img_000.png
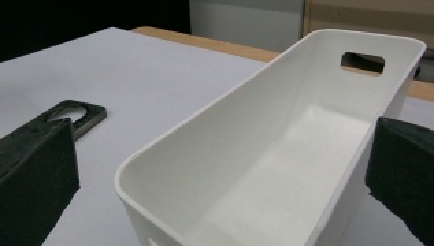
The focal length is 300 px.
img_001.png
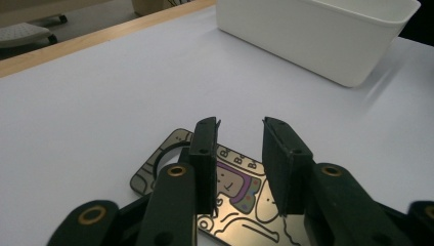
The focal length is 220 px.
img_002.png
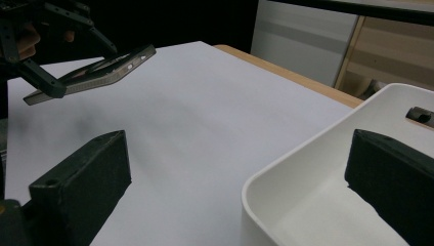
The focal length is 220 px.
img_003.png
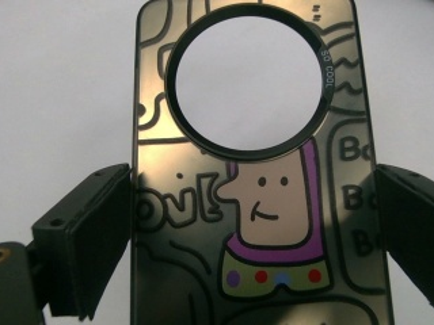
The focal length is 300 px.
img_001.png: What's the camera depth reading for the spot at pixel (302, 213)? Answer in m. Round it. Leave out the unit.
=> 0.08
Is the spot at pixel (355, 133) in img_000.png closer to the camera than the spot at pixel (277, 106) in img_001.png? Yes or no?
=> no
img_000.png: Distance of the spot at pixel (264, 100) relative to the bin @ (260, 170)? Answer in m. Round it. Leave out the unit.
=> 0.06
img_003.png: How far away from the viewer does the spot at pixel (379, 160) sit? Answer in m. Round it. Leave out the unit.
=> 0.19
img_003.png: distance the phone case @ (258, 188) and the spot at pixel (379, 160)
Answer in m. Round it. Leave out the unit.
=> 0.15
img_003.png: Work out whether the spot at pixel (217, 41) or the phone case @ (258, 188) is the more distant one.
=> spot at pixel (217, 41)
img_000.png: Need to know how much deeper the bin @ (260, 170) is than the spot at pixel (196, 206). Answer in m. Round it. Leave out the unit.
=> 0.05
